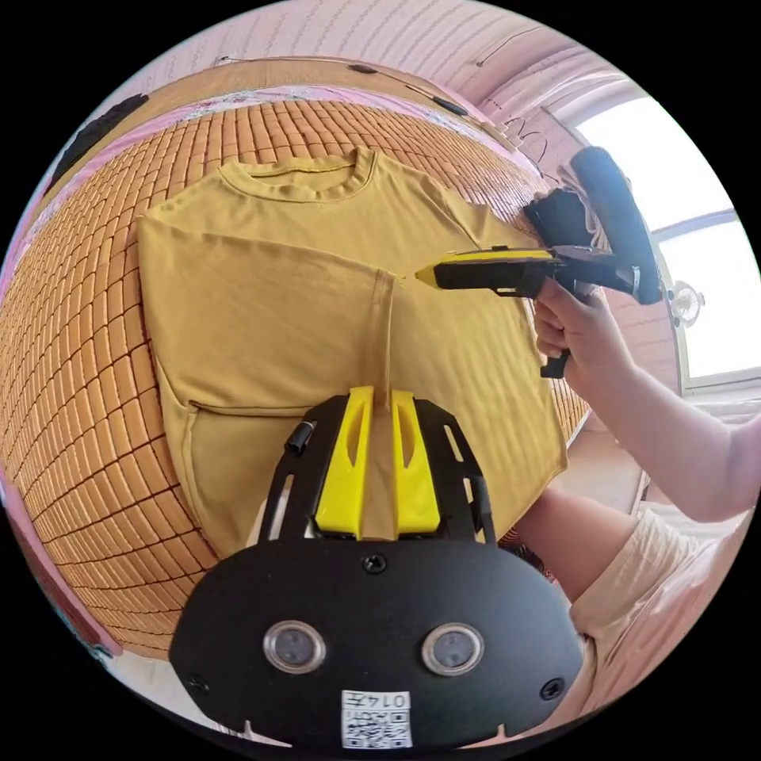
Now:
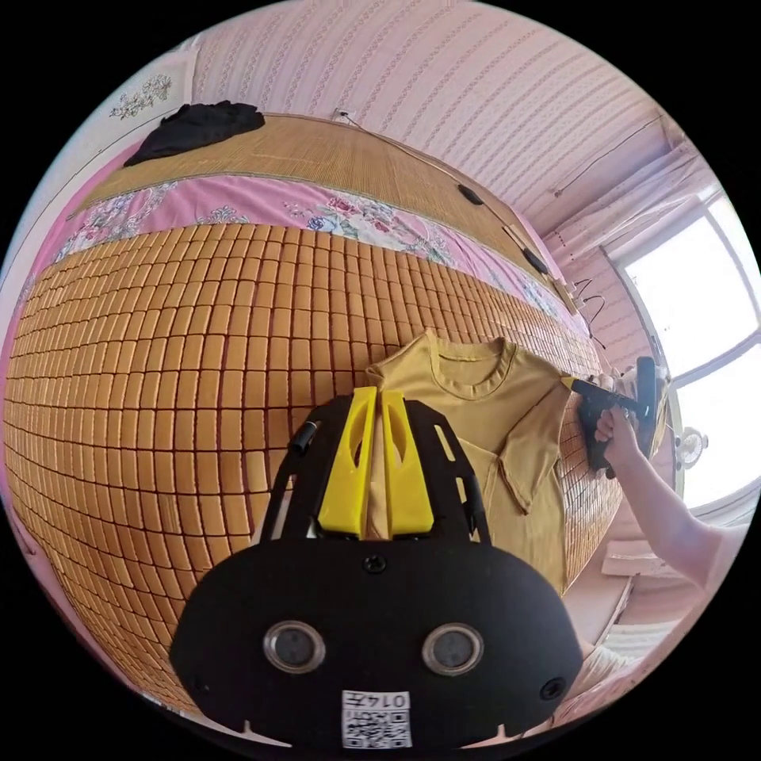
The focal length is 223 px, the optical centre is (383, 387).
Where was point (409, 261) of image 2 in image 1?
[262, 109]
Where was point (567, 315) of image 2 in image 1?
[501, 149]
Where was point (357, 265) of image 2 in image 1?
[209, 124]
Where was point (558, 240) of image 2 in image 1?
[493, 105]
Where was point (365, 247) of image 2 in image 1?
[219, 114]
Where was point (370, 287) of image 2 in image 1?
[216, 128]
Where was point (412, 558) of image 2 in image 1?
on the gripper
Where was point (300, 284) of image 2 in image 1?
[159, 150]
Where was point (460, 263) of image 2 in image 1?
[326, 97]
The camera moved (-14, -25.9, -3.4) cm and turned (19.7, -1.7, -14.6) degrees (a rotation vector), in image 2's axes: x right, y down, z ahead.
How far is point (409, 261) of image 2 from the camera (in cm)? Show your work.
In image 1: (262, 109)
Lens distortion: too large to triangulate
Estimated depth ≈ 37.5 cm
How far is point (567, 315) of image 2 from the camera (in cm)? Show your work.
In image 1: (501, 149)
Lens distortion: too large to triangulate
Estimated depth ≈ 79.2 cm
